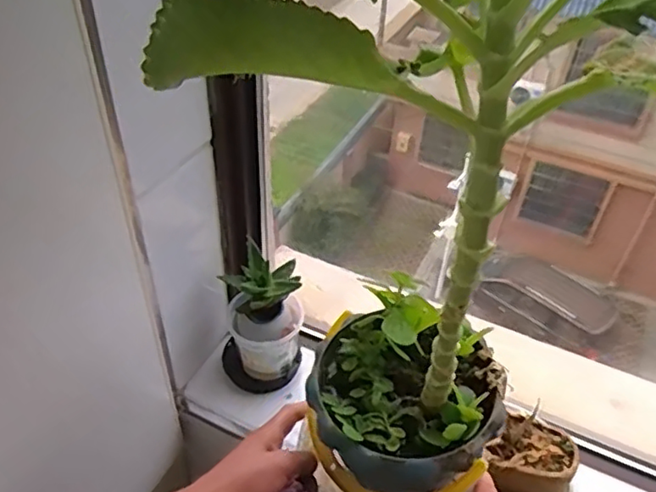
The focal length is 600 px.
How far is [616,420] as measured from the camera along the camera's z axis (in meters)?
0.732

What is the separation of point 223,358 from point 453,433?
15.58 inches

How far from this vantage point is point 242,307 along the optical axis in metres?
0.698

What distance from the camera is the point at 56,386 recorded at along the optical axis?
61.4 centimetres

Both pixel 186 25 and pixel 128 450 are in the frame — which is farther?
pixel 128 450

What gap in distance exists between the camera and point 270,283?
0.679 m

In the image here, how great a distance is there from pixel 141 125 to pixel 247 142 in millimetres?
116

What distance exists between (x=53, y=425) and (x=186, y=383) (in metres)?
0.159

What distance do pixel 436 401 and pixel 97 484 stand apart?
42.5cm

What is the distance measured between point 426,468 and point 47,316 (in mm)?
381

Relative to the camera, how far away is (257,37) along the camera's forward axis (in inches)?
10.43

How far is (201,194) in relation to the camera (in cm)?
69.1

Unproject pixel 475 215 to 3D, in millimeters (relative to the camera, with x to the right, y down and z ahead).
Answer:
(77, -16, 313)

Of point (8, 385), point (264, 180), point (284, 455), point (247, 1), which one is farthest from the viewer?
point (264, 180)

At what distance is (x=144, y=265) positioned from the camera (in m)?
0.606

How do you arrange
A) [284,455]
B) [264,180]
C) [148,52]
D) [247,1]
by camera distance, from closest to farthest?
[148,52]
[247,1]
[284,455]
[264,180]

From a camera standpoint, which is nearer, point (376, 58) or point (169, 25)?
point (169, 25)

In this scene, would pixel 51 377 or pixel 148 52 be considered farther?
pixel 51 377

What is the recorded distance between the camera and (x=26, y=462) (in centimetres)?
61.7

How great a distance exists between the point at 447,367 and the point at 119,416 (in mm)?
421

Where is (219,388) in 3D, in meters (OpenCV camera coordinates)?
(-0.136, 0.179, 0.761)

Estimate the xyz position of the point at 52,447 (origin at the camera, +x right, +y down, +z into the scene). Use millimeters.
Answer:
(-289, 211, 632)

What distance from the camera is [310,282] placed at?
0.924 meters
